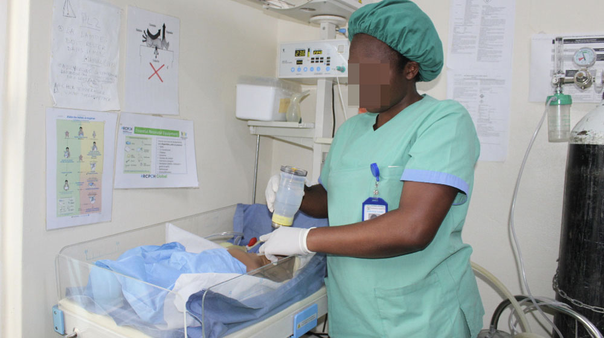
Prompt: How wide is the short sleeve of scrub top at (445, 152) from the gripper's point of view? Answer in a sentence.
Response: For the short sleeve of scrub top at (445, 152), the width is 0.6 feet.

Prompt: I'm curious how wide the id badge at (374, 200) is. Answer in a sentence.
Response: In reality, the id badge at (374, 200) is 0.2 feet wide.

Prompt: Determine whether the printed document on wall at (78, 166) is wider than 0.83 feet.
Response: no

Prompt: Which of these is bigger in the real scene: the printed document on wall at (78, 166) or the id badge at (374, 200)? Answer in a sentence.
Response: Between the id badge at (374, 200) and the printed document on wall at (78, 166), the bigger item is the printed document on wall.

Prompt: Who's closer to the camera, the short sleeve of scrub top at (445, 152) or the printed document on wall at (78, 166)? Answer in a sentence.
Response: Between the short sleeve of scrub top at (445, 152) and the printed document on wall at (78, 166), the one more in the foreground is the short sleeve of scrub top.

